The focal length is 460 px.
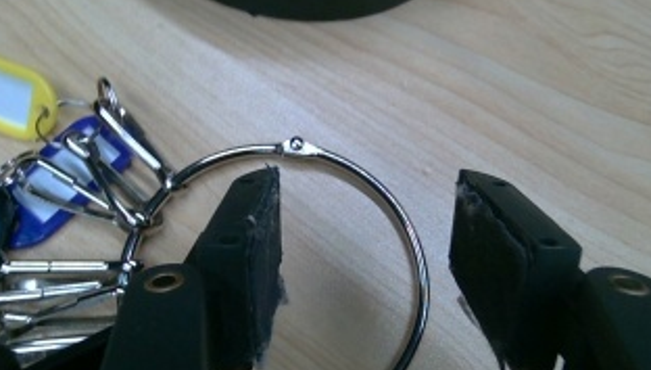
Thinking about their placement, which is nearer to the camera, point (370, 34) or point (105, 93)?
point (105, 93)

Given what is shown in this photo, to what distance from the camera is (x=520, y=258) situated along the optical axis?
0.074m

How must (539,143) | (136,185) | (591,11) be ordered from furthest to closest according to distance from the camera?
(591,11), (539,143), (136,185)

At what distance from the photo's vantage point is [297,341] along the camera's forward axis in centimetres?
13.4

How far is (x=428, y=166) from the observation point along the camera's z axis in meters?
0.159

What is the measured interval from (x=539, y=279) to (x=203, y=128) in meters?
0.117

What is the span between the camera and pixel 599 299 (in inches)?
2.55

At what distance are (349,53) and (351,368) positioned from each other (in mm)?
110

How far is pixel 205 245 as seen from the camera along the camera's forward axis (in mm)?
74

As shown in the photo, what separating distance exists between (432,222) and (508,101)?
2.25 inches

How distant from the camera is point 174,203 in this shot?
14.4 cm

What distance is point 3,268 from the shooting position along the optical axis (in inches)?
4.85

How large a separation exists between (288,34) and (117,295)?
0.107 metres

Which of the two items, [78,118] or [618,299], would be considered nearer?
[618,299]

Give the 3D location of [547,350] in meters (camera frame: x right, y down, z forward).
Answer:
(0.038, 0.028, 0.076)

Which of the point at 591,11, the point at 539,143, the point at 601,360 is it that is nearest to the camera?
the point at 601,360

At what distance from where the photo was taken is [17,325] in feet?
0.393

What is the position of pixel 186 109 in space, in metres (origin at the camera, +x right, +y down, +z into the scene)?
(-0.047, -0.026, 0.156)

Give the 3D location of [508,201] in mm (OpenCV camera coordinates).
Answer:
(35, 3, 87)

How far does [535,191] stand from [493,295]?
3.46 inches

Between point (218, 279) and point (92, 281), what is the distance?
0.233ft

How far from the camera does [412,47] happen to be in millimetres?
173

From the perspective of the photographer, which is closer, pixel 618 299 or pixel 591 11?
pixel 618 299
